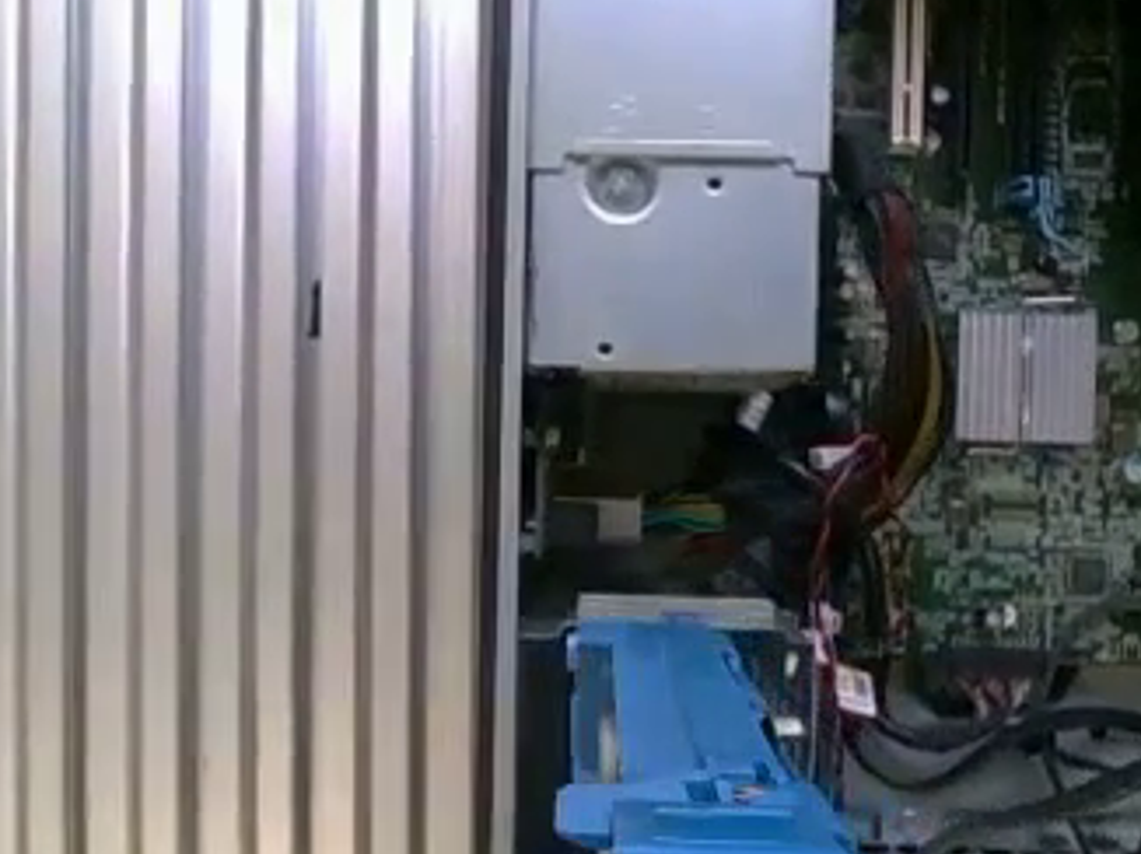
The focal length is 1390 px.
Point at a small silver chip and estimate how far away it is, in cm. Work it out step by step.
Pixel: (1027, 362)
Edge pixels: (1025, 309), (1025, 442)
Apparent size = 442 - 309 = 133 px
Real size ≈ 4.3 cm
Distance from the camera = focal length × real size / apparent size = 1390 × 4.3 / 133 = 44.9 cm
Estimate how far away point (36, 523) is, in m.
0.487
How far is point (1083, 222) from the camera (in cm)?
44.8
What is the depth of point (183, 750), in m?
0.487
